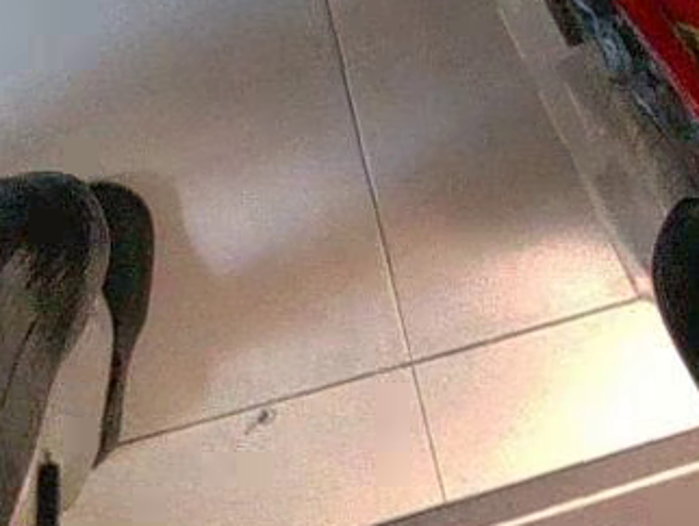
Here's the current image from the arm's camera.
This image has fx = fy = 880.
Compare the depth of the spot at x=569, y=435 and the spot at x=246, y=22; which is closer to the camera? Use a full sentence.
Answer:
Weighing the spot at x=569, y=435 against the spot at x=246, y=22 for camera distance, the nearer is the spot at x=246, y=22.
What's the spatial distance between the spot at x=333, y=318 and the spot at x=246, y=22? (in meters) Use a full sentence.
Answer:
The actual distance between the spot at x=333, y=318 and the spot at x=246, y=22 is close to 0.225 m.
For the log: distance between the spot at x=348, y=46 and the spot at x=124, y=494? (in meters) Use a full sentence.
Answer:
From the spot at x=348, y=46 to the spot at x=124, y=494 it is 0.375 m.
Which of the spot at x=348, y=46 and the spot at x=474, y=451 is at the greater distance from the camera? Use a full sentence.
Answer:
Measured from the camera, the farther of the spot at x=348, y=46 and the spot at x=474, y=451 is the spot at x=474, y=451.
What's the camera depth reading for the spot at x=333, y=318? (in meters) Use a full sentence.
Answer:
Measured from the camera, the spot at x=333, y=318 is 0.662 m away.
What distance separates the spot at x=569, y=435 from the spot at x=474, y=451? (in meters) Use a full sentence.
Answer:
The straight-line distance between the spot at x=569, y=435 and the spot at x=474, y=451 is 0.076 m.
